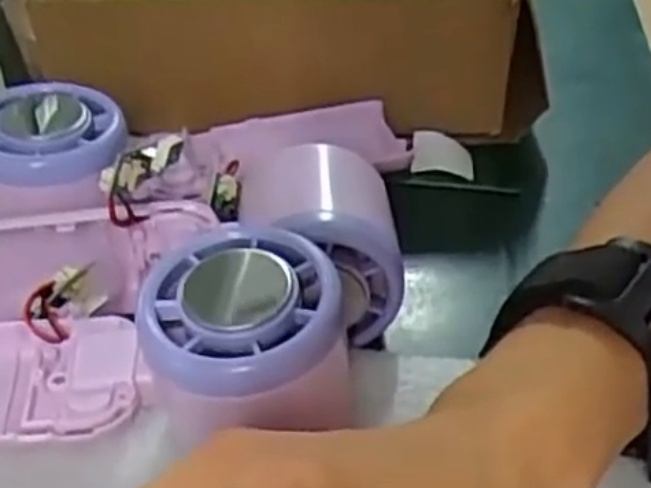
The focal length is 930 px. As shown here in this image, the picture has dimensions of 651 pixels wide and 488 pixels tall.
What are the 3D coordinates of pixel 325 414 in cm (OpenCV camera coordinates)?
(0.0, 5.2, 28.1)

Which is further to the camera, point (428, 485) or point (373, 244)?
point (373, 244)

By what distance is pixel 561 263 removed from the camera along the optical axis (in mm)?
274

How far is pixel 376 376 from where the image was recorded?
30.1cm

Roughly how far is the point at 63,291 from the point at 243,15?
0.141 m

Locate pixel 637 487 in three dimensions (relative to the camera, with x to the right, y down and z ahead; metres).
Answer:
(0.094, 0.073, 0.272)

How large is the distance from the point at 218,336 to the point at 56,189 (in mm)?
112

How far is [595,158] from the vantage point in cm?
41.8

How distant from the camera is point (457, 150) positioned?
0.411 m

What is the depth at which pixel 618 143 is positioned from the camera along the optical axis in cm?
43.0

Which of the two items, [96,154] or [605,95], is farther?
[605,95]

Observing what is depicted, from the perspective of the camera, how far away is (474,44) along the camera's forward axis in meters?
0.388

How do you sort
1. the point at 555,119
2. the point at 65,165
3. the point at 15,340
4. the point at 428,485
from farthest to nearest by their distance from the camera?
the point at 555,119
the point at 65,165
the point at 15,340
the point at 428,485

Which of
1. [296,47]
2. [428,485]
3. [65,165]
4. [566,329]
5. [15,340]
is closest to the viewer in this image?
[428,485]

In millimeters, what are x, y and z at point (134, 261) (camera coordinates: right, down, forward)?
(-66, 6, 330)

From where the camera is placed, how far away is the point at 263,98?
0.406 m

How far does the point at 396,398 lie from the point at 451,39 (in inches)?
6.57

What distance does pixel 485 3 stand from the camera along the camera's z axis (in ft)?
1.250

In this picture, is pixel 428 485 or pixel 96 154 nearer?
pixel 428 485

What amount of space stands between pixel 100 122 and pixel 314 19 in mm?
96

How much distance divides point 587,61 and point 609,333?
26.5 centimetres

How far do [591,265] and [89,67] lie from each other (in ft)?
0.757

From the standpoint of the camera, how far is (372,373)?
301mm
